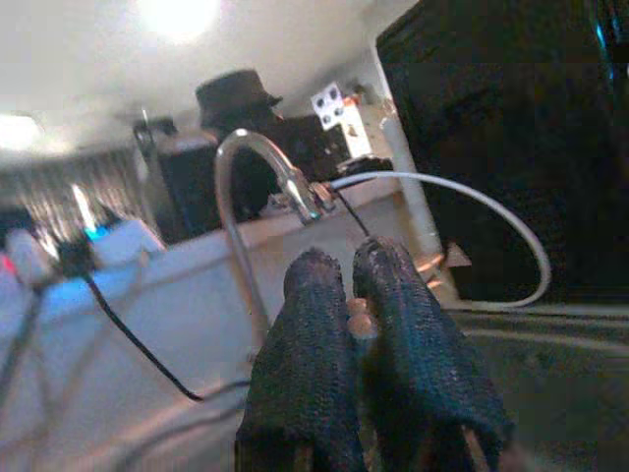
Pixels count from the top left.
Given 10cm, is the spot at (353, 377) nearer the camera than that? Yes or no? yes
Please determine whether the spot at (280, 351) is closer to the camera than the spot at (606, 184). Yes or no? yes
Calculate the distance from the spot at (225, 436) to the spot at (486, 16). 58.4cm
